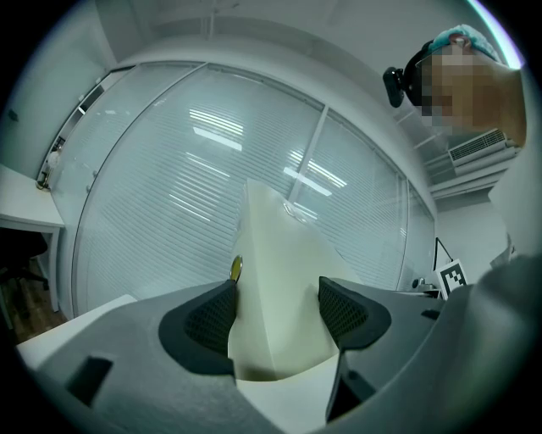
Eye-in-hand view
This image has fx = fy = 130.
Question: Which one is more in the foreground, the spot at <299, 319> or the spot at <164, 269>?
Answer: The spot at <299, 319>.

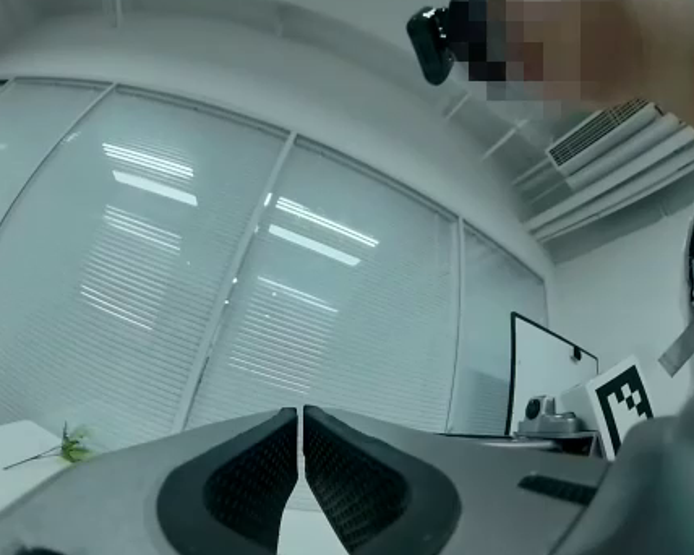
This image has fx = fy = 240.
Question: Which one is more in the foreground, the spot at <162, 91> or the spot at <93, 135>?
Answer: The spot at <93, 135>.

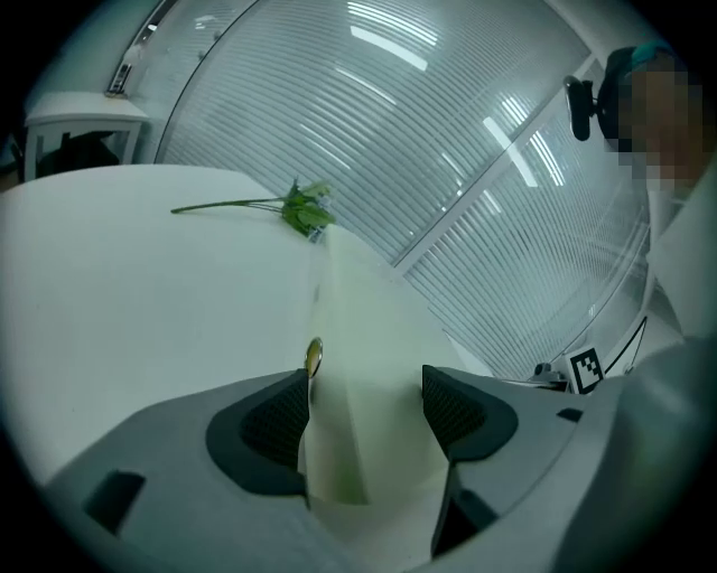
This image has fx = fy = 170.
Question: Which one is more in the foreground, the spot at <249, 350> or the spot at <219, 278>?
Answer: The spot at <249, 350>.

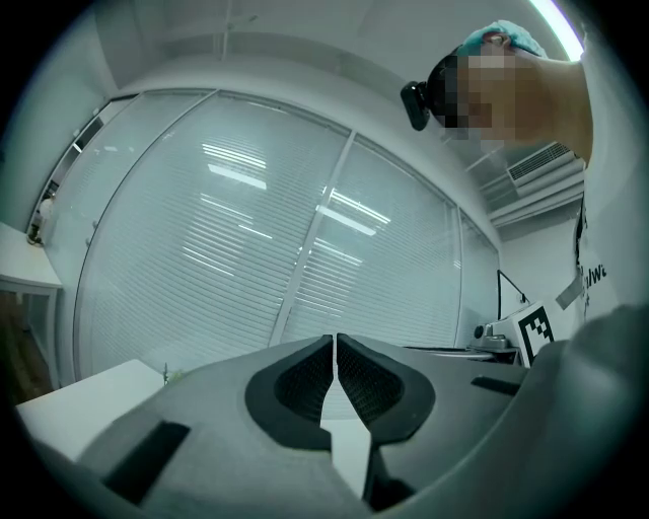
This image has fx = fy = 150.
Question: Which one is more in the foreground, the spot at <313, 201> or the spot at <216, 346>?
Answer: The spot at <216, 346>.

